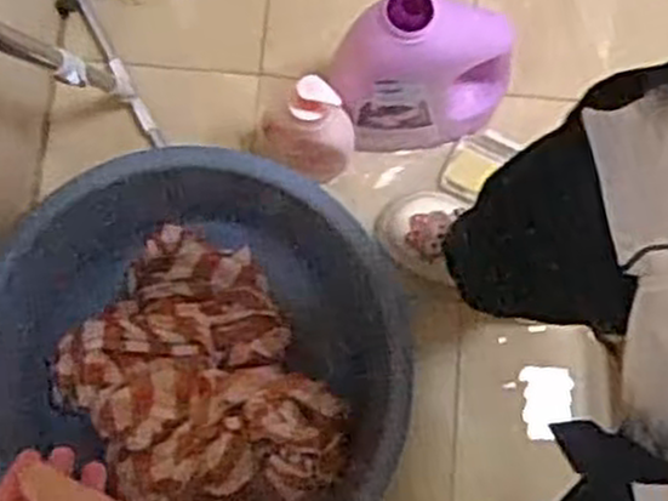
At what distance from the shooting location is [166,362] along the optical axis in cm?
109.7

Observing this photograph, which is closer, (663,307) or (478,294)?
(663,307)

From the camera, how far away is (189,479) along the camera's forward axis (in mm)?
1088

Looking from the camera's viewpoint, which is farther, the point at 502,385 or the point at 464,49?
the point at 502,385

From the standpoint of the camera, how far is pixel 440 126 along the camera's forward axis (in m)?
1.255

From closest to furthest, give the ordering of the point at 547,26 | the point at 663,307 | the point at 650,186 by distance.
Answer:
the point at 663,307
the point at 650,186
the point at 547,26

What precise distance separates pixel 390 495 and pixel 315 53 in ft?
2.014

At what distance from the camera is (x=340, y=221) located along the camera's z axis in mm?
1202

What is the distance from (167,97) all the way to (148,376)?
425 millimetres

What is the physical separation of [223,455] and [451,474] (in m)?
0.313

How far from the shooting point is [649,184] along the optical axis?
1.517 feet

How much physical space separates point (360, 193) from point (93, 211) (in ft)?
1.590

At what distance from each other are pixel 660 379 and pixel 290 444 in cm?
71.8

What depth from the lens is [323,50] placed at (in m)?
1.364

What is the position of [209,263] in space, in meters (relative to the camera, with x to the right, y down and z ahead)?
(-0.162, 0.017, 1.217)

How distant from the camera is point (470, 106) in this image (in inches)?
48.99

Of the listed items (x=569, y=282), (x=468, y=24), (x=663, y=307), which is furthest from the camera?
(x=569, y=282)

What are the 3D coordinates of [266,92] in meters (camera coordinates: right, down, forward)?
(-0.097, -0.227, 1.347)

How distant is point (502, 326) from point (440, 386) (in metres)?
0.111

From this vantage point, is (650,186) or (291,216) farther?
(291,216)

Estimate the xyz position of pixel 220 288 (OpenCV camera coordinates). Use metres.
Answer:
(-0.146, 0.048, 1.202)

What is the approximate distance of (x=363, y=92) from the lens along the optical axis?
3.618ft

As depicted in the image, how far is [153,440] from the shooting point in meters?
1.065
